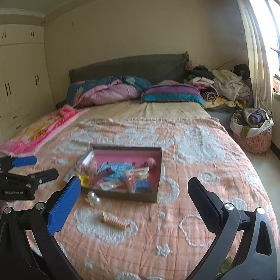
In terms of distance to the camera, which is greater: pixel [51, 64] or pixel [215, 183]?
pixel [51, 64]
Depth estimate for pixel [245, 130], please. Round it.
1.07 m
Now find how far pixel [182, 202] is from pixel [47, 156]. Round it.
0.65 m
